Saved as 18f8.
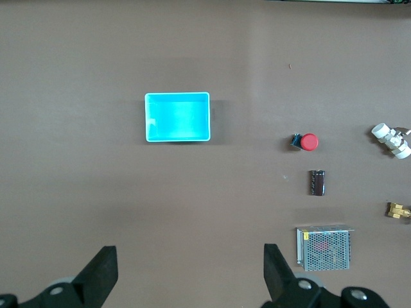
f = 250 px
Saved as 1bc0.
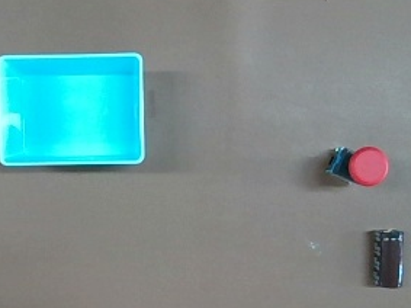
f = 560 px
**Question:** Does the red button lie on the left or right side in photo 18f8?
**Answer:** right

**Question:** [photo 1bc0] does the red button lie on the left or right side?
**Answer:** right

